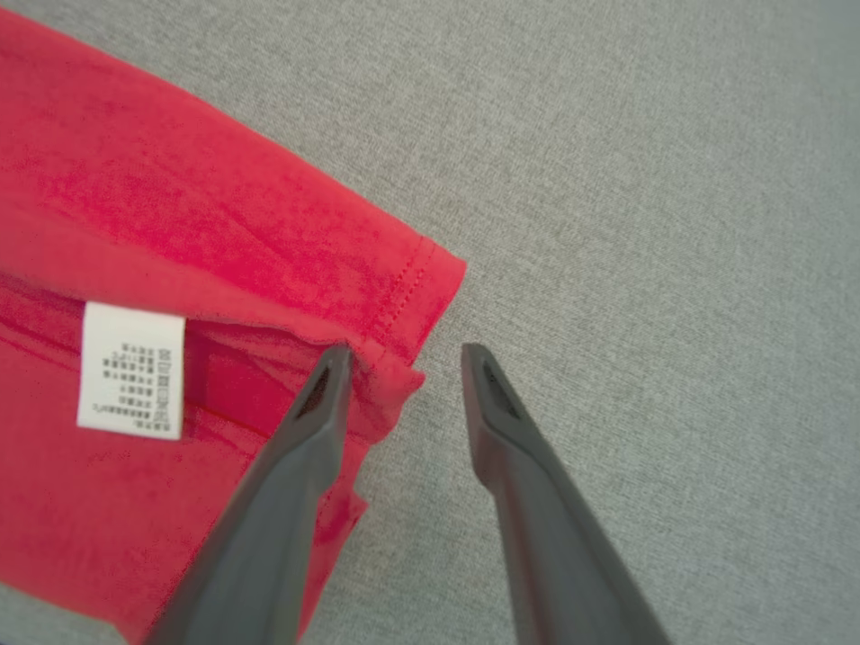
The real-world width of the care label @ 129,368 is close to 1.1 in.
